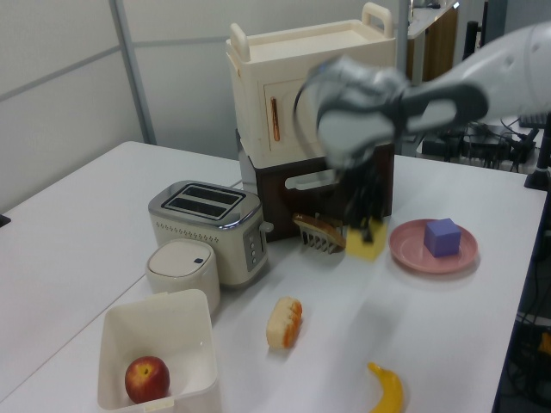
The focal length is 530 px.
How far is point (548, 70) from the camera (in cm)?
60.5
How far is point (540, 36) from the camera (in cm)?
61.5
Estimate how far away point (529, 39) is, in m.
0.625
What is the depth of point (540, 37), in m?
0.615
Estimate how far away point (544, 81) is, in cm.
61.3
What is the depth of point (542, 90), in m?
0.620
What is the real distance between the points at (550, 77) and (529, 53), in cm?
3.9
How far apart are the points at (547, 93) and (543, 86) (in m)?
0.010
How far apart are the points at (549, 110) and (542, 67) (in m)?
0.065
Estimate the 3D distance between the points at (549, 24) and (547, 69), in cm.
5.9
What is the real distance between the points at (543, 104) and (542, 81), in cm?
3.4
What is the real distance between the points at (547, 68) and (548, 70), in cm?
0.2
